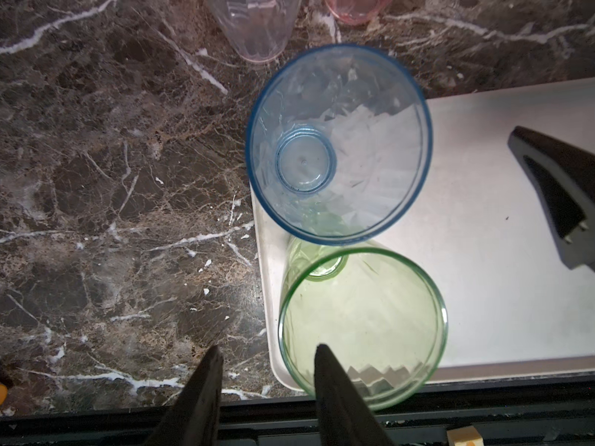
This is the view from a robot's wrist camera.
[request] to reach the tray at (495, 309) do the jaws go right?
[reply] yes
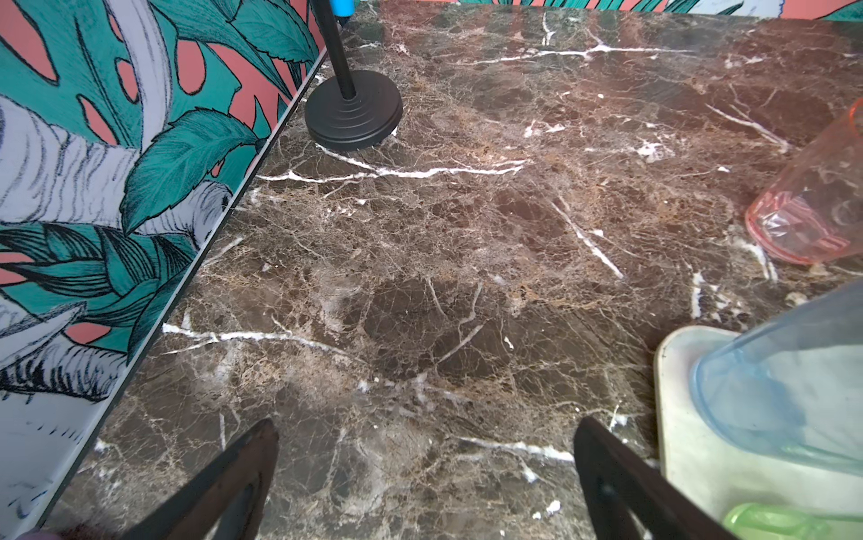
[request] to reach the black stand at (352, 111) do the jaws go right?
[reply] no
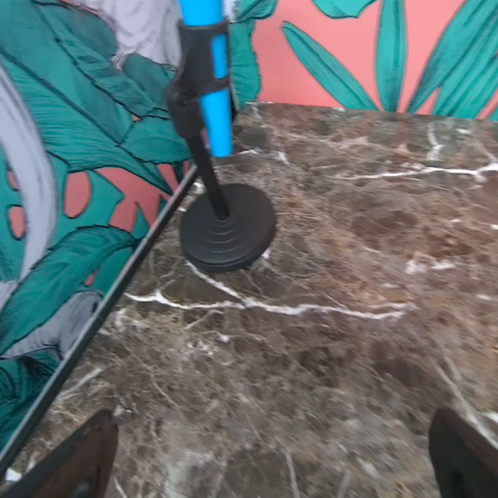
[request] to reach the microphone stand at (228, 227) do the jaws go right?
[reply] no
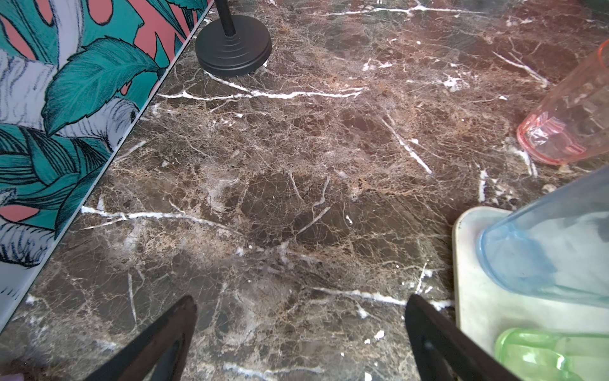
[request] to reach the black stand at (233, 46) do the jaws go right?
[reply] no
